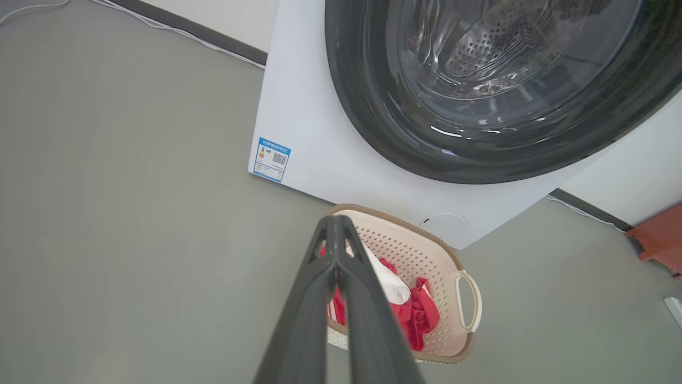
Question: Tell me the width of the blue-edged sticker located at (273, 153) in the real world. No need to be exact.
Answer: 7 cm

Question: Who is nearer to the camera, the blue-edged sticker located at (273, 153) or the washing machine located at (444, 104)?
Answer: the washing machine

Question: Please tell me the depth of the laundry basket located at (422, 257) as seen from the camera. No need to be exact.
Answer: 55 cm

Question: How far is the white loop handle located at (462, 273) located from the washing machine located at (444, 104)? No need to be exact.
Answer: 31 cm

